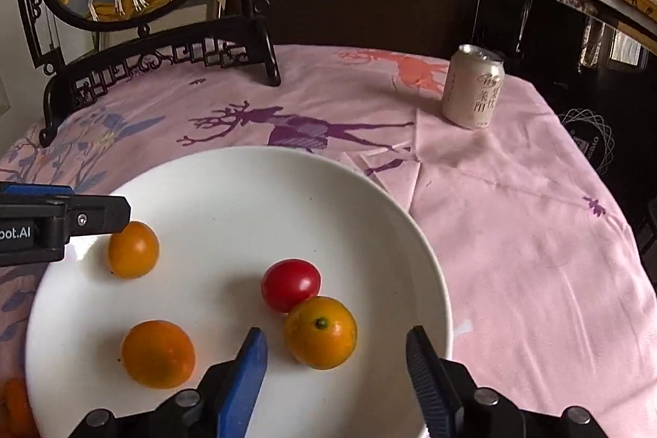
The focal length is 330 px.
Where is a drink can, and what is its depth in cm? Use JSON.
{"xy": [473, 86], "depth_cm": 30.3}
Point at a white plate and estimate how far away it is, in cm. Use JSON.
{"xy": [236, 201], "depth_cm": 23.3}
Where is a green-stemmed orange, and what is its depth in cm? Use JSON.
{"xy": [321, 332], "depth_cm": 14.3}
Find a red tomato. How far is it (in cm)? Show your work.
Position in the image: (289, 285)
Edges: (263, 299), (315, 267)
Size in pixels = sqrt((315 - 263)**2 + (299 - 267)**2) = 61 px
True size ~ 3.3 cm
Distance = focal length * true size / size in pixels = 330 * 3.3 / 61 = 17.9 cm
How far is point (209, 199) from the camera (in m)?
0.232
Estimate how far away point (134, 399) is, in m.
0.145
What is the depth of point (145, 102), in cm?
37.2
